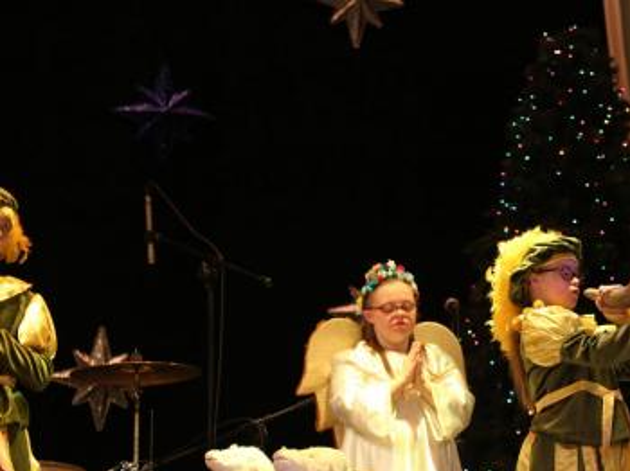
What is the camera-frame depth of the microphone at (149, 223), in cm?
1221.7
